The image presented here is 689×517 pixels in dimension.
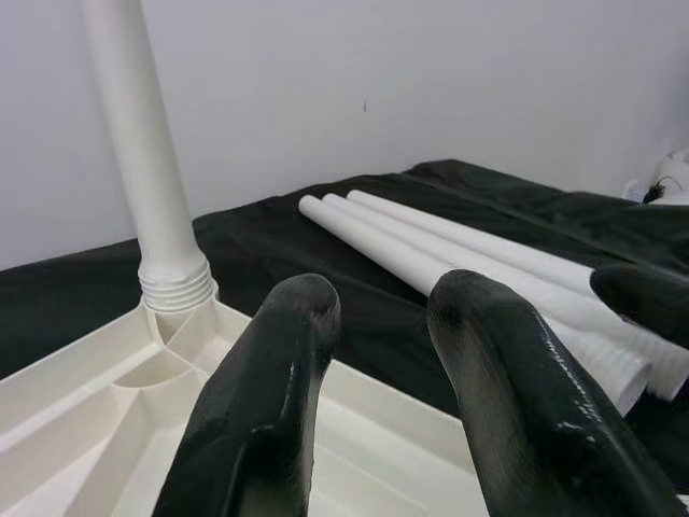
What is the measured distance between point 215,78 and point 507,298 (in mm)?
496

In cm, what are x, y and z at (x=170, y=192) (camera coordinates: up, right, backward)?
(4.5, -12.6, -30.4)

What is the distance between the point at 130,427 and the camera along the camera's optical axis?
241 millimetres

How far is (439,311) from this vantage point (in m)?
0.094

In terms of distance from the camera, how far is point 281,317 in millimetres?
75

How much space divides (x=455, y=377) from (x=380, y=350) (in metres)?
0.214

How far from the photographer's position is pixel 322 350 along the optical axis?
7.8cm

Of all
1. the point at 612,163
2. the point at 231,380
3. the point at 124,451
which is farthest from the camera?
the point at 612,163

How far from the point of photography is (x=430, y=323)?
102mm

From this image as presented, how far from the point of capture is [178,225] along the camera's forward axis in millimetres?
316

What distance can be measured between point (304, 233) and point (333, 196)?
0.258 ft

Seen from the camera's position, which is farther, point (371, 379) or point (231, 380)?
point (371, 379)

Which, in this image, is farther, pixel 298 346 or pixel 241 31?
pixel 241 31

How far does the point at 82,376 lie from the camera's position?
28.6 centimetres

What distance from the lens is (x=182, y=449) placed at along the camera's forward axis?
2.28 inches

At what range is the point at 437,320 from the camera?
0.314 feet

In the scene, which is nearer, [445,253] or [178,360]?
[178,360]

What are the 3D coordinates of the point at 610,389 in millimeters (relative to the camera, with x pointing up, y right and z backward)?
(-74, 145, -244)

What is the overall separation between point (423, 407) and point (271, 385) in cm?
19.3

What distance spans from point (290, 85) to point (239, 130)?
0.283ft

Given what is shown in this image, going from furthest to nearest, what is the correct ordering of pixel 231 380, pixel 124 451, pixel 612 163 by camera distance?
pixel 612 163 > pixel 124 451 > pixel 231 380

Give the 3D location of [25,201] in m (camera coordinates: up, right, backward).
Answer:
(0.054, -0.323, -0.428)

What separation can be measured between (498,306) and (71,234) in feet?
1.660
